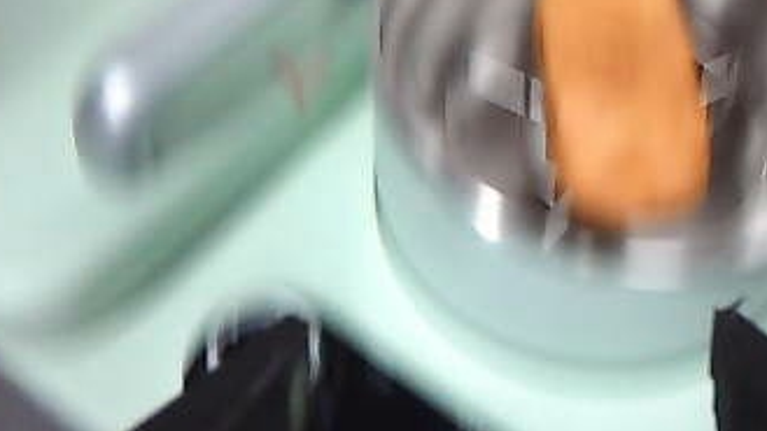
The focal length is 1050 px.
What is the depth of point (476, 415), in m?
0.328
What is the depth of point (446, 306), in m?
0.331
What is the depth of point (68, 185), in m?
0.323
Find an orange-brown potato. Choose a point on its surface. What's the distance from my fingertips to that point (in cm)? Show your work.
Where the fingertips would meet: at (516, 349), depth ≈ 12.3 cm
Orange-brown potato: at (621, 87), depth ≈ 31.1 cm
Ahead = object depth - fingertip depth = 31.1 - 12.3 = 18.8 cm
Right of the fingertips ≈ 3.2 cm
Down from the fingertips ≈ -3.2 cm
Distance = √(ahead² + right² + down²) = √(18.8² + 3.2² + (-3.2)²) = 19.3 cm
